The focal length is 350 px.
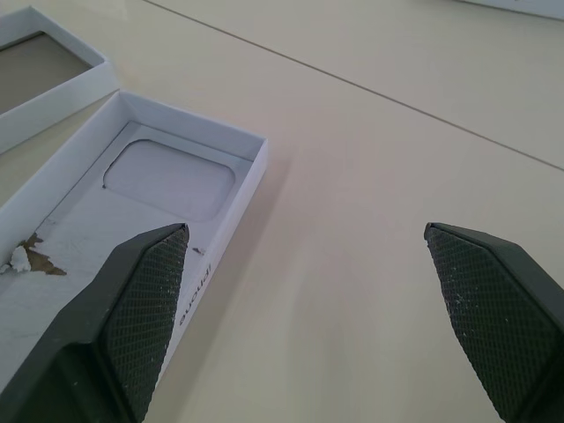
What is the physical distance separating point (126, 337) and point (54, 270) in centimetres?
15.4

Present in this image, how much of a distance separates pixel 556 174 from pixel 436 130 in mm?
88

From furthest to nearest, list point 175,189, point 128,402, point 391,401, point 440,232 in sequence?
point 175,189
point 391,401
point 440,232
point 128,402

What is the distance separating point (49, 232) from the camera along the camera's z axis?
0.198 meters

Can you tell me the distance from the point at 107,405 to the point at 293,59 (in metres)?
0.301

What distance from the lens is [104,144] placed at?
229 millimetres

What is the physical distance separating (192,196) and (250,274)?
64 mm

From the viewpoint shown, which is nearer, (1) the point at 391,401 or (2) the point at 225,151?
(1) the point at 391,401

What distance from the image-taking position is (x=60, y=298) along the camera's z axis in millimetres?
177

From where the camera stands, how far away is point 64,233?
199 mm

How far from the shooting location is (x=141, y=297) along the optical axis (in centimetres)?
6.9

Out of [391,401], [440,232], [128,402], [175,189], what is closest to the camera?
[128,402]

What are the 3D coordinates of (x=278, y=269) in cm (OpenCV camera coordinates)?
(0.1, 3.2, 19.2)

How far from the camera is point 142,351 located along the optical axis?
69 mm

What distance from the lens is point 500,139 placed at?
0.868 feet

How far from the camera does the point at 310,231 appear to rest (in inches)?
8.16

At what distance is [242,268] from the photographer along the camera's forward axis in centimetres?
19.1

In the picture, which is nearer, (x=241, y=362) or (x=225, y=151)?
(x=241, y=362)

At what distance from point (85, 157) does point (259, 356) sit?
160mm

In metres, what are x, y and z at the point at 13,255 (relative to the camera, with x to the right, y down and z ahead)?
(-0.144, 0.024, 0.187)

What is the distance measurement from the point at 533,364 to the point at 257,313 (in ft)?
0.434

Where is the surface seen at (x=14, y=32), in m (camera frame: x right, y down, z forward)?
(-0.222, -0.151, 0.291)

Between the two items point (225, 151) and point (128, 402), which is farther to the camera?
point (225, 151)
